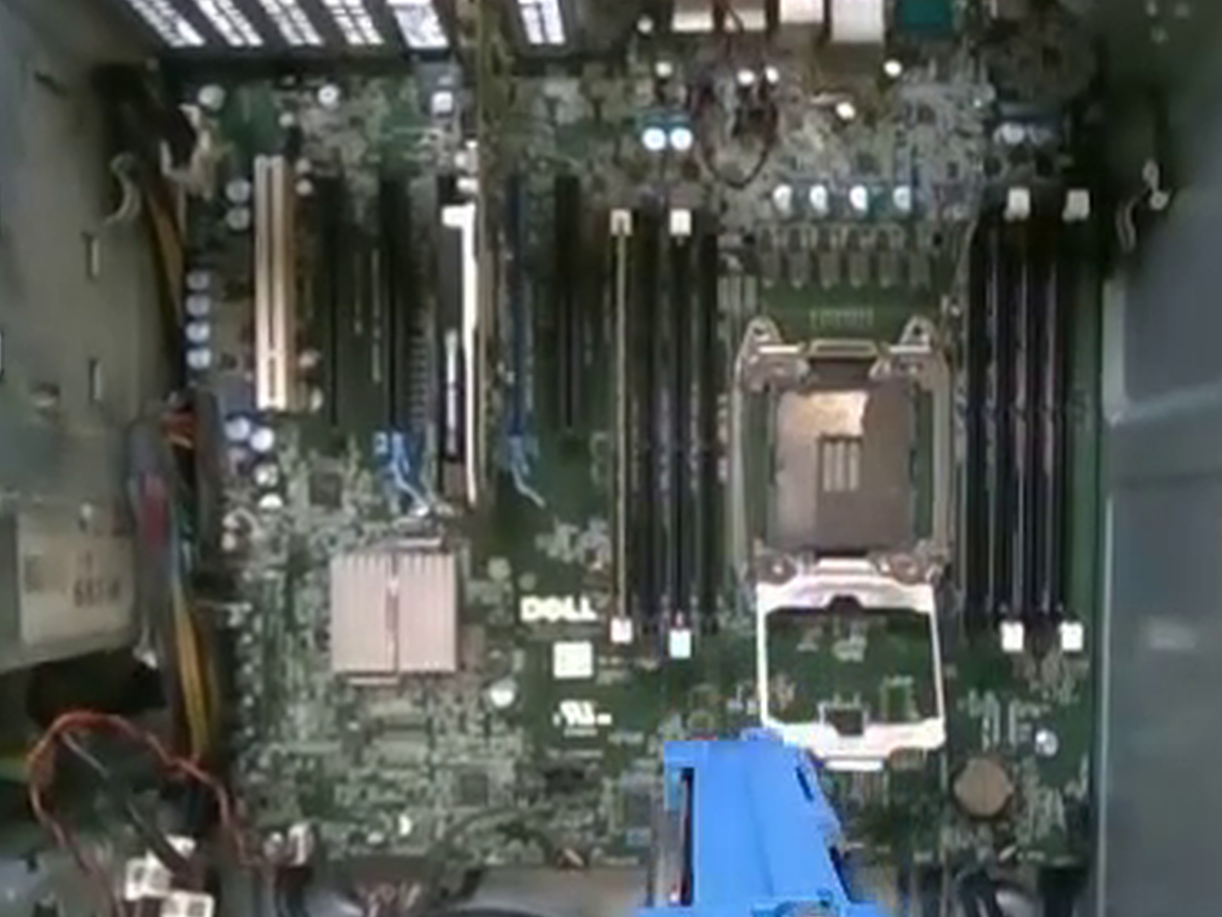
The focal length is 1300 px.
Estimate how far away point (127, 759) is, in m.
0.40
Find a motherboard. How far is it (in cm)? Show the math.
Pixel: (649, 383)
Edge pixels: (216, 450), (1092, 437)
Size in pixels = √((1092 − 216)² + (450 − 437)²) = 876 px
Actual size ≈ 30.8 cm
Depth = focal length × actual size ÷ size in pixels = 1300 × 30.8 ÷ 876 = 45.7 cm
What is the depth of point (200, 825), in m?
0.43
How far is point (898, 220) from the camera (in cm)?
45.4
